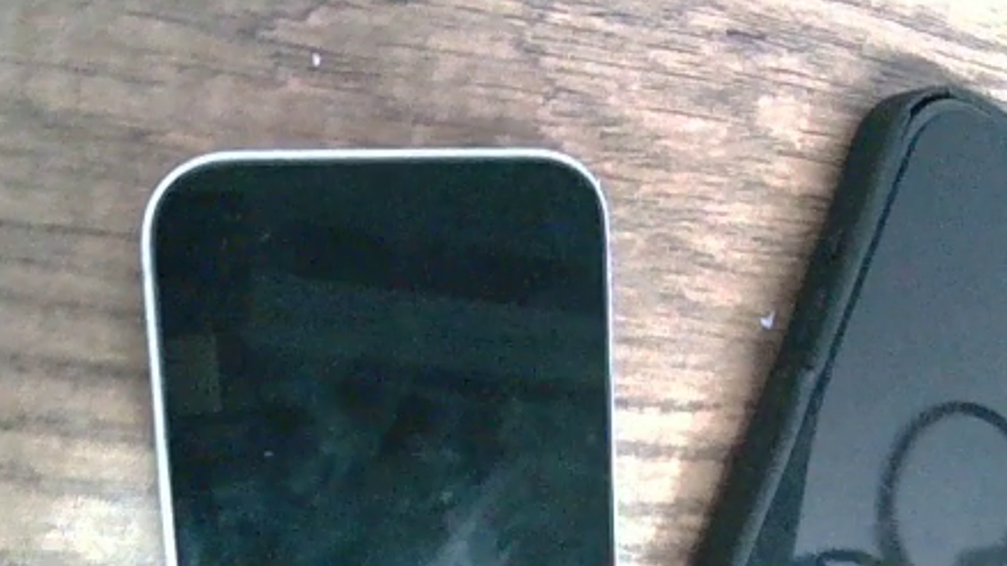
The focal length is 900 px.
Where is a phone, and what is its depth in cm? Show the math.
Position in the image: (380, 323)
Endpoints: (165, 524), (611, 511)
Span in pixels = sqrt((611 - 165)**2 + (524 - 511)**2) = 446 px
Actual span ~ 6.9 cm
Depth = focal length * actual span / span in pixels = 900 * 6.9 / 446 = 13.9 cm
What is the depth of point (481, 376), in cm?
13.9
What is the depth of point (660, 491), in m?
0.162
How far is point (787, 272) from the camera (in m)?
0.166
